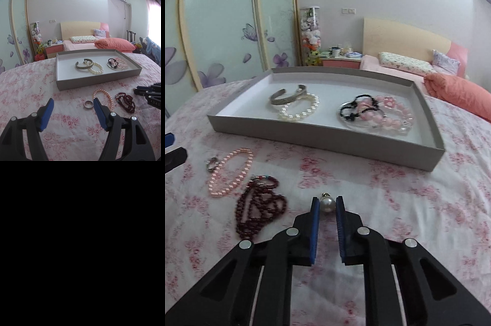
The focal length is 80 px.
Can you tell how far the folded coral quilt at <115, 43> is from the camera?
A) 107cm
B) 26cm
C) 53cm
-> A)
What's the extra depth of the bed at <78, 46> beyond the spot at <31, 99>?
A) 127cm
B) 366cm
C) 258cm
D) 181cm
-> A)
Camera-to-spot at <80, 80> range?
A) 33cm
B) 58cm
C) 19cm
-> C)
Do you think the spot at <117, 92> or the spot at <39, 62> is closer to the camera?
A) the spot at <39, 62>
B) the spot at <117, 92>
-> B)
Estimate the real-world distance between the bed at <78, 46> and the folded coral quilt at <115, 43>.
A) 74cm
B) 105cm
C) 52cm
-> A)
